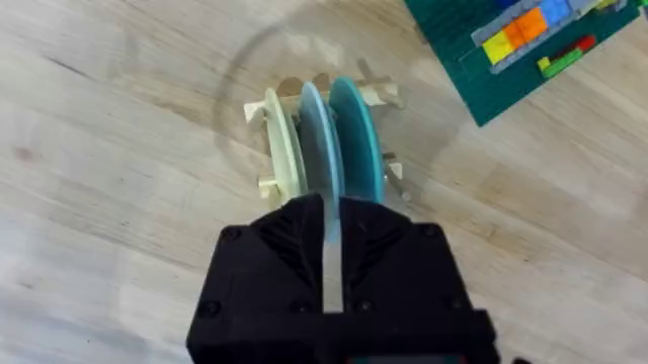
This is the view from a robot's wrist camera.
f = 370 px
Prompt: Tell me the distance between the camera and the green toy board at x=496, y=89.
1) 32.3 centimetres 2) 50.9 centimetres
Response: 1

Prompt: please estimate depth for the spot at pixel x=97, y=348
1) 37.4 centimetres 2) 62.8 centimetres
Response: 1

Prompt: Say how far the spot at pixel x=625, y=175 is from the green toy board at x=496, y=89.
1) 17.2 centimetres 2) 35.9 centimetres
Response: 1

